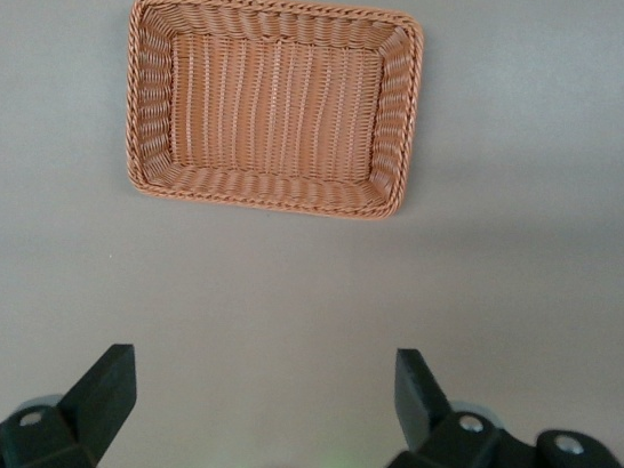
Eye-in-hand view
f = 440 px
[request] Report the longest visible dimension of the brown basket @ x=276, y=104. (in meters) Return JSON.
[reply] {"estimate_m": 0.344}
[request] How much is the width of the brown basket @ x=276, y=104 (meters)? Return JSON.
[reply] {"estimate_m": 0.244}
